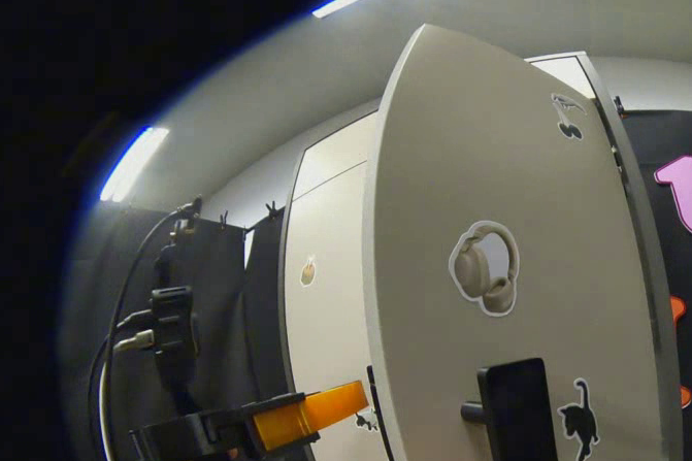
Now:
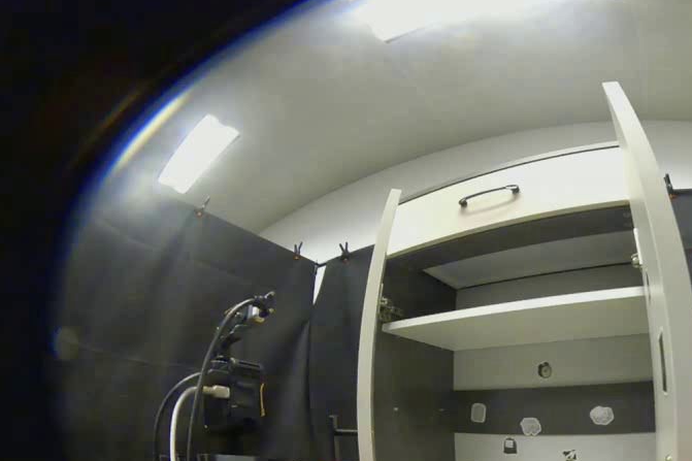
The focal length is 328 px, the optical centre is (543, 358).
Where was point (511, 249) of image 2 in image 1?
hidden
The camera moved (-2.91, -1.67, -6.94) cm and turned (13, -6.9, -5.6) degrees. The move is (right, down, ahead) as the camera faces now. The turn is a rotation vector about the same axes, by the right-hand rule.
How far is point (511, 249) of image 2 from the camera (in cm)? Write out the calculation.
In image 1: hidden, so can't triangulate
Depth ≈ 59.2 cm
